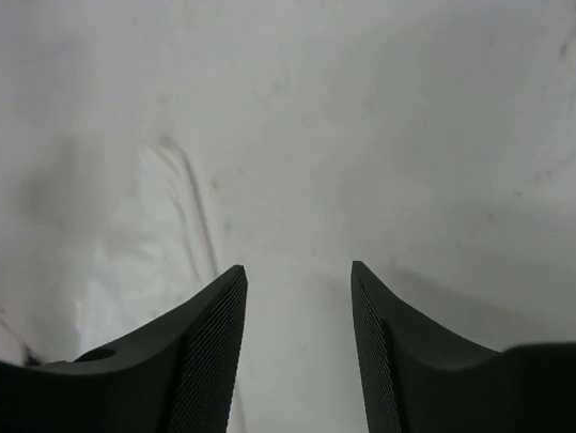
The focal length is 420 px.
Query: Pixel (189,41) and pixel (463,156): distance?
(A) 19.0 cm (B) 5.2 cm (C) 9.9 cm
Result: A
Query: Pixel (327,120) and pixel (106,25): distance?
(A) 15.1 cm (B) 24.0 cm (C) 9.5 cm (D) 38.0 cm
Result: B
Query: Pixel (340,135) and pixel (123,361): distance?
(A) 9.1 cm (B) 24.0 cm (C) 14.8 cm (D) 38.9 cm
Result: C
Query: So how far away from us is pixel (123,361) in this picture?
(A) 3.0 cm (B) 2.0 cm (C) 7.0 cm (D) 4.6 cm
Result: C
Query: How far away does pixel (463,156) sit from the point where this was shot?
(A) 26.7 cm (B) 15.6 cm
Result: B
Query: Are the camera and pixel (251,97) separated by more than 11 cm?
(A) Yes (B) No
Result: A
